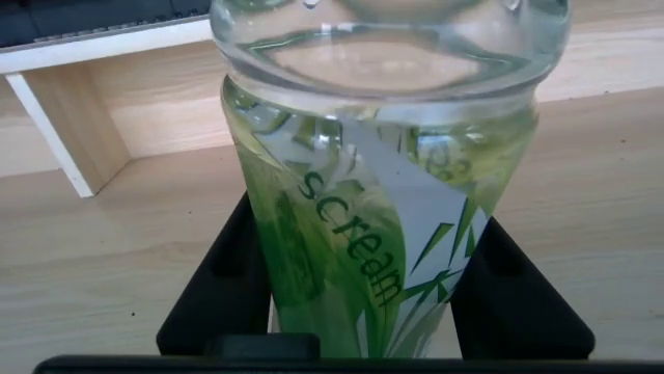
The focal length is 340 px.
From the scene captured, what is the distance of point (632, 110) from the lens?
0.420 meters

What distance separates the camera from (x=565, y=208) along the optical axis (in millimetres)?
293

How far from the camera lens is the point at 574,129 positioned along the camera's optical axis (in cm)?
39.9

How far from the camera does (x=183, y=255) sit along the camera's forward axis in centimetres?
30.8

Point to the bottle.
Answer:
[384,208]

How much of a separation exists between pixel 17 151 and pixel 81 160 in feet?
0.593

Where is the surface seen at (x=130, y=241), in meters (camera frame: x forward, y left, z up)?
(0.338, 0.199, -0.055)

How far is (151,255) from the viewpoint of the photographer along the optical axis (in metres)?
0.315

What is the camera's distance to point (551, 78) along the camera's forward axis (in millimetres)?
444

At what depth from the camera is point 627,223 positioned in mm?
269

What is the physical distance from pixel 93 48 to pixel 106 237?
192mm

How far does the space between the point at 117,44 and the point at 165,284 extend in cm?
24.2

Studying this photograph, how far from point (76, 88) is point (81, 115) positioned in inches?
1.31

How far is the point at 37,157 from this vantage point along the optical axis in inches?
20.29

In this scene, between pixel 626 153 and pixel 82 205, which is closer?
pixel 626 153

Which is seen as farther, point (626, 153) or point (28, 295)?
point (626, 153)

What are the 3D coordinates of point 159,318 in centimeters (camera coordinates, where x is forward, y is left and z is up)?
(25.1, 12.6, -9.8)

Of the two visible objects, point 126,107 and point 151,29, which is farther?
point 126,107
